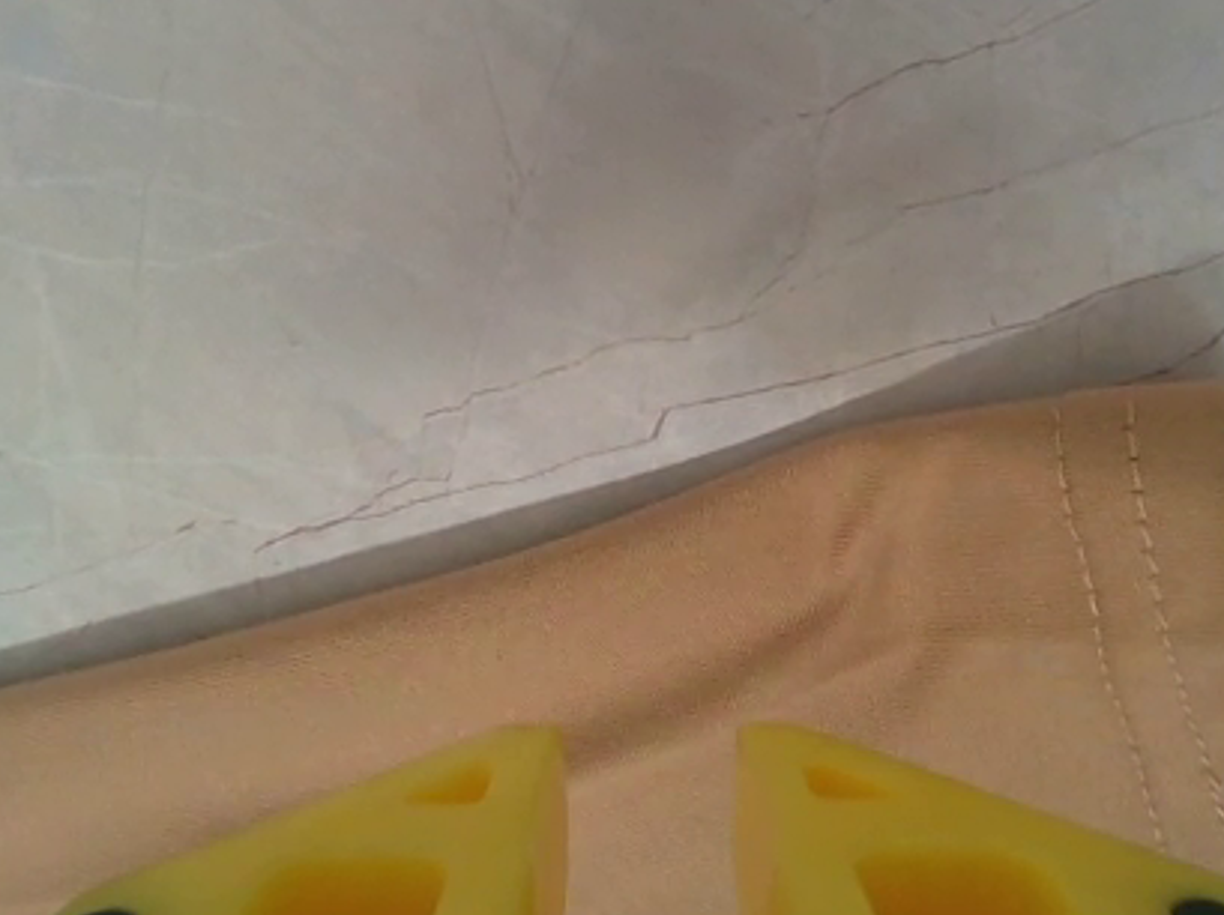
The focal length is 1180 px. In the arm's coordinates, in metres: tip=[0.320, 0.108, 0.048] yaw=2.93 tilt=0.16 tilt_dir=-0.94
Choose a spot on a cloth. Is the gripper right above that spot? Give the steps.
Cloth: pixel (881, 578)
Spot straight below the gripper: (683, 545)
Gap right in the image: about 0.021 m
Gap up in the image: about -0.003 m
Image right, in the arm's axes = (cos(yaw), sin(yaw)) = (cos(2.93), sin(2.93)) = (-0.978, 0.210)
Image up, in the arm's axes = (-sin(yaw), cos(yaw)) = (-0.210, -0.978)
Move = gap right * image right + gap up * image up = 0.021 * (-0.978, 0.210) + (-0.003) * (-0.210, -0.978) = (-0.020, 0.007) m
Target = tip + move = (0.320, 0.108) + (-0.020, 0.007) = (0.300, 0.115) m
Distance to move = sqrt((-0.020)^2 + 0.007^2) = 0.021 m
Lined up (within 0.02 m)? 0.021 >= 0.02, so no
